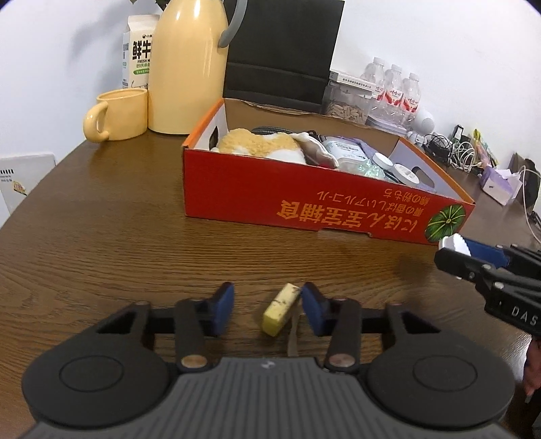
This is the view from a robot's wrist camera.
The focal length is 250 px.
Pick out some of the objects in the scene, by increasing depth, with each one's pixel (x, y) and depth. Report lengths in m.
small yellow block: [276, 316]; 0.146 m
white bottle cap: [455, 242]; 0.170 m
red cardboard box: [217, 186]; 0.211 m
plush toy: [282, 147]; 0.270 m
white bottle cap: [402, 173]; 0.280 m
yellow pitcher: [191, 39]; 0.299 m
white bottle cap: [379, 159]; 0.310 m
milk carton: [138, 34]; 0.326 m
yellow mug: [118, 114]; 0.329 m
clear plastic container: [342, 101]; 0.512 m
clear plastic bottle: [374, 72]; 0.549 m
clear plastic bottle: [393, 93]; 0.565 m
clear plastic bottle: [411, 88]; 0.567 m
white cable: [463, 157]; 0.643 m

